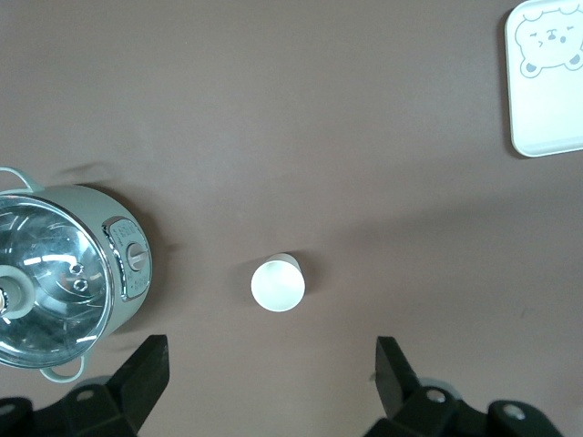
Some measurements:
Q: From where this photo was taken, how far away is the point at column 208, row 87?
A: Approximately 55 centimeters
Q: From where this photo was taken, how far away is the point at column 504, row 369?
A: Approximately 60 centimeters
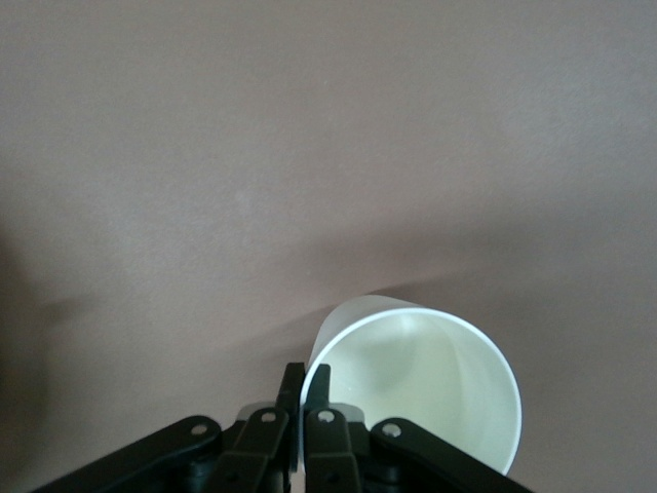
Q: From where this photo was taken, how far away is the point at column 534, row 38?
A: Approximately 23 centimeters
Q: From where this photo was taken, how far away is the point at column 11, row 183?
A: Approximately 23 centimeters
